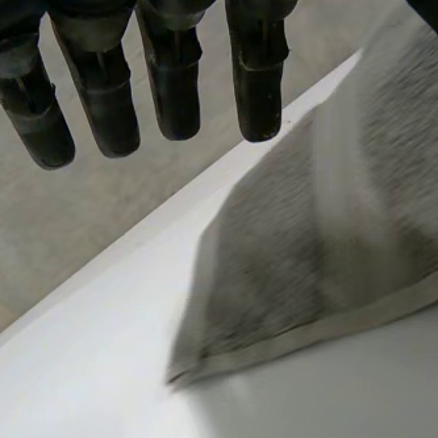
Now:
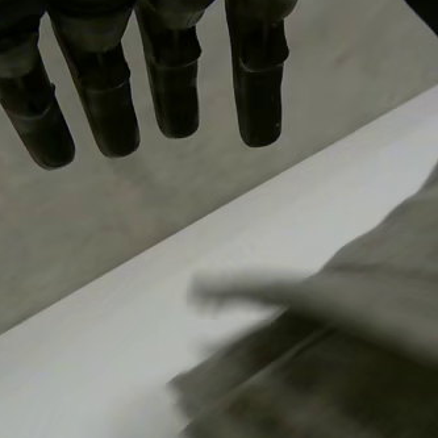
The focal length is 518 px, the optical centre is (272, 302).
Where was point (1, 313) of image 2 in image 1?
[191, 159]
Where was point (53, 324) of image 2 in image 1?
[239, 159]
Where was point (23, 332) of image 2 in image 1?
[212, 171]
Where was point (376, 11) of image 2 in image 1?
out of view
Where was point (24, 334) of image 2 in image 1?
[214, 172]
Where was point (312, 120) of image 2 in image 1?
out of view
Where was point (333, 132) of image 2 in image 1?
out of view
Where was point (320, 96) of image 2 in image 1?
out of view
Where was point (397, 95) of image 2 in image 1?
out of view
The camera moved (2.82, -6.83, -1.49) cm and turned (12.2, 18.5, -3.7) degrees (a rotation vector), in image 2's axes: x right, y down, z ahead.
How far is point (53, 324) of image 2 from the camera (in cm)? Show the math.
In image 1: (239, 159)
Lens distortion: small
Without the rotation = (239, 159) rotated by (-12.2, -18.5, 3.7) degrees = (72, 260)
Shift in y = 260 − 324 = -64 px
Pixels from centre = 260 − 302 = -42 px
Depth = (focal length × move down − pixels from centre × move ahead) / shift = (518 × (-6.83) − (-42) × (-1.49)) / (-64) = (-3537.94 − 62.58) / (-64) = -3600.52 / (-64) = 56.3 cm
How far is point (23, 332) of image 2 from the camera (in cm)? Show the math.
In image 1: (212, 171)
Lens distortion: small
Without the rotation = (212, 171) rotated by (-12.2, -18.5, 3.7) degrees = (40, 269)
Shift in y = 269 − 332 = -63 px
Pixels from centre = 269 − 302 = -33 px
Depth = (focal length × move down − pixels from centre × move ahead) / shift = (518 × (-6.83) − (-33) × (-1.49)) / (-63) = (-3537.94 − 49.17) / (-63) = -3587.11 / (-63) = 56.9 cm
